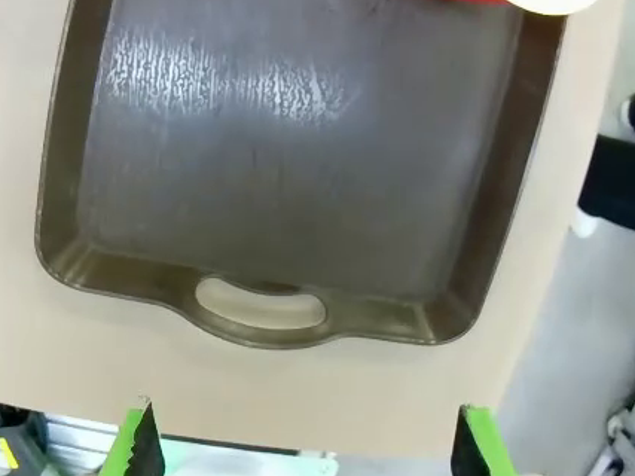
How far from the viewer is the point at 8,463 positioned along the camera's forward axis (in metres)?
0.47

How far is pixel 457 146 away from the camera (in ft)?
1.11

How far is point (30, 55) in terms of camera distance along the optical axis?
11.02 inches

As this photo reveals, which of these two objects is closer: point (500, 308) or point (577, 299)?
point (500, 308)

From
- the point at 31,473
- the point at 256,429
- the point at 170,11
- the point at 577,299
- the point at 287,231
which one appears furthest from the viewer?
the point at 577,299

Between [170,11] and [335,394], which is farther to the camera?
[335,394]

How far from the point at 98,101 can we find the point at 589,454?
6.861 feet

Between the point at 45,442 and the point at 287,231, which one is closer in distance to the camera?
the point at 287,231

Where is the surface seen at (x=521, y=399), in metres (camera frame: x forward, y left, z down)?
(1.602, -0.660, 0.510)

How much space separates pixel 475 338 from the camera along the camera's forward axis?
394 millimetres

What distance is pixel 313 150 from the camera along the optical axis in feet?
1.07

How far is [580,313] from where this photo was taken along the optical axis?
1.54 metres

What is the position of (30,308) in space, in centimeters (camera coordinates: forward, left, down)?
(32.6, 19.3, 4.6)

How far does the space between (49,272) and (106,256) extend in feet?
0.13

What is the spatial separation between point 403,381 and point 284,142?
200 mm

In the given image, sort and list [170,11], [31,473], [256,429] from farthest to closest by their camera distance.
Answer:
[31,473], [256,429], [170,11]

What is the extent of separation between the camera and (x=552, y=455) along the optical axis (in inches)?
68.07

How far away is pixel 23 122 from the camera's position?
0.29m

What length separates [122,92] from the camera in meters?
0.30

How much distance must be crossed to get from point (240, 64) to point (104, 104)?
8.3cm

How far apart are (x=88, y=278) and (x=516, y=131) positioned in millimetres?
286

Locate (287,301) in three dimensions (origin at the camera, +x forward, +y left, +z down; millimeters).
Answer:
(352, 19, 41)

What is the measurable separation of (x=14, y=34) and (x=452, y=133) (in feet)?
0.92
